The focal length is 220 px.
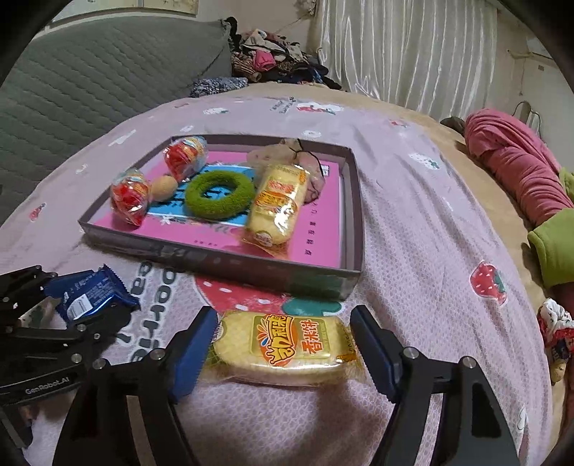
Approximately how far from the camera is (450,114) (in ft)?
5.452

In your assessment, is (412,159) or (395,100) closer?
(412,159)

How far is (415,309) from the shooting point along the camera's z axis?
15.0 centimetres

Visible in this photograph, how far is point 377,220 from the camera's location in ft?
0.725

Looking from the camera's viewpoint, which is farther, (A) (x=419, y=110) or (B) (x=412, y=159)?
(A) (x=419, y=110)

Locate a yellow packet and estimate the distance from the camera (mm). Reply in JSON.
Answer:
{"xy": [287, 348], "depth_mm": 101}

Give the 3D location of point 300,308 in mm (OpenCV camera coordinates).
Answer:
(11, 43, 159)

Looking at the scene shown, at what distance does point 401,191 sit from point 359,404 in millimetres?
265

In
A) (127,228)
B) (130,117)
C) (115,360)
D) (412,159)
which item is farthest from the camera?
(130,117)

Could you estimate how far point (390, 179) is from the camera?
285 millimetres

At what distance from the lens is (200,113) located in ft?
1.595

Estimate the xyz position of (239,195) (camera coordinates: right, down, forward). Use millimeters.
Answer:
(-45, -55, 211)

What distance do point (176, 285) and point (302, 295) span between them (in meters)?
0.104

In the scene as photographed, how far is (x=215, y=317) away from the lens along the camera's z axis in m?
0.102

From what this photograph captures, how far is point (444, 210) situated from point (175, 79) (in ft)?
3.967

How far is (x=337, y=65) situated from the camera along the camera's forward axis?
1.577 meters

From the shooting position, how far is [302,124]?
0.413 metres

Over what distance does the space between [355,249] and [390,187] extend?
155 mm
